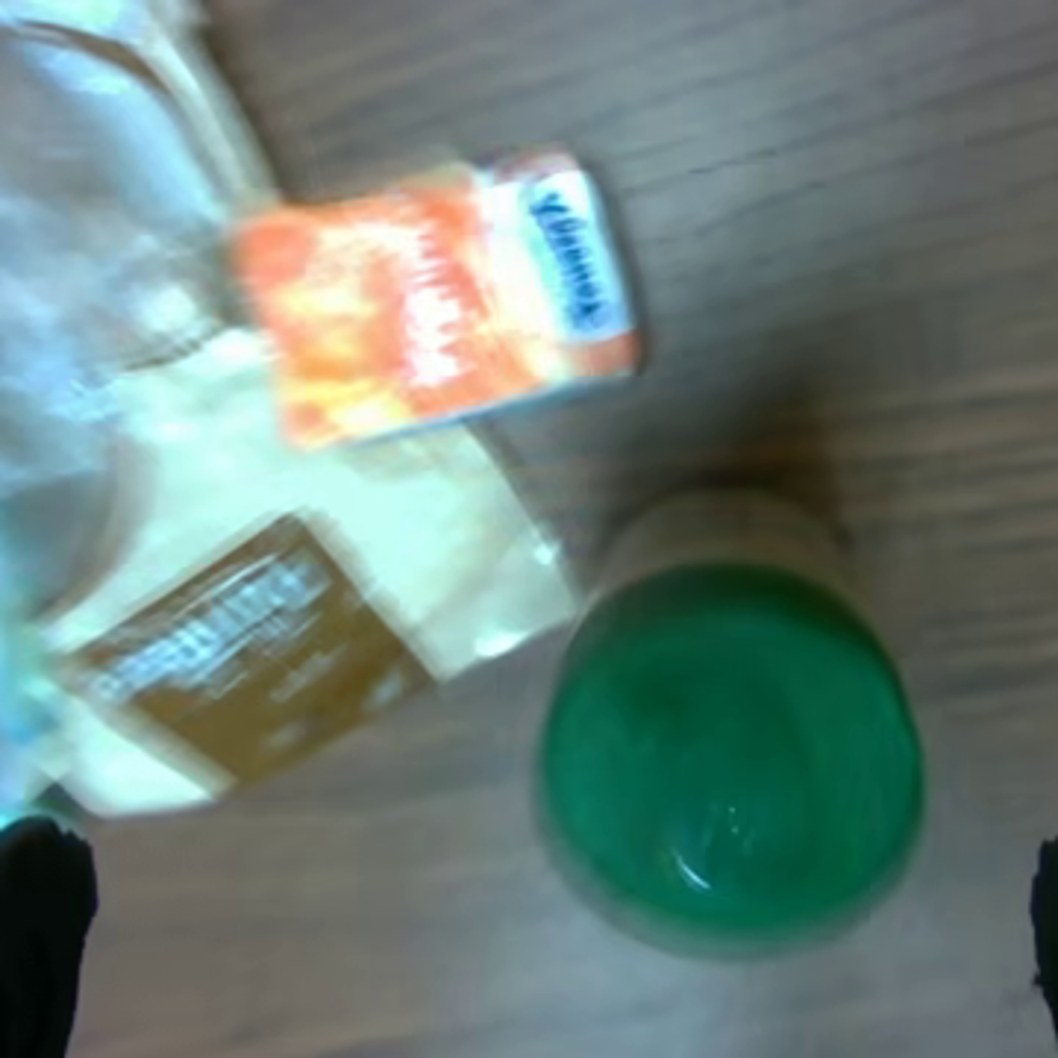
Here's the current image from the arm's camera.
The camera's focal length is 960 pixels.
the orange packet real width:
5.0 cm
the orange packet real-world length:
7.6 cm
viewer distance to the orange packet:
20.4 cm
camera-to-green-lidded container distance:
16.5 cm
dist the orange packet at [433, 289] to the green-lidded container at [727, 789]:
11.8 cm
